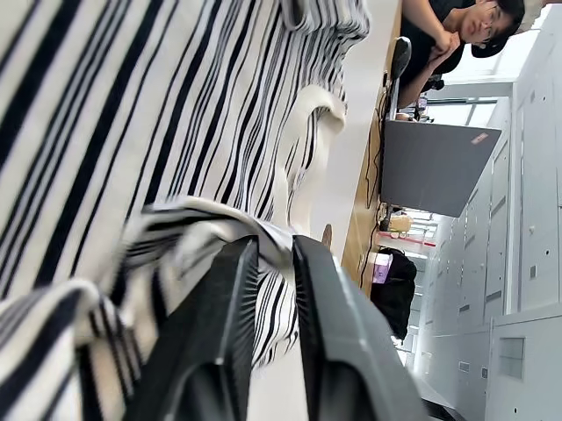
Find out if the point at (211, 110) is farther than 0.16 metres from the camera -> no
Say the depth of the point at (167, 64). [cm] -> 9.2
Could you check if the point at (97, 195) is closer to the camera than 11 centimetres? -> yes
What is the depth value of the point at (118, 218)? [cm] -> 8.4
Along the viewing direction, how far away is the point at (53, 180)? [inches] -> 2.6
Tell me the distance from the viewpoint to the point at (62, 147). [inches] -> 2.7
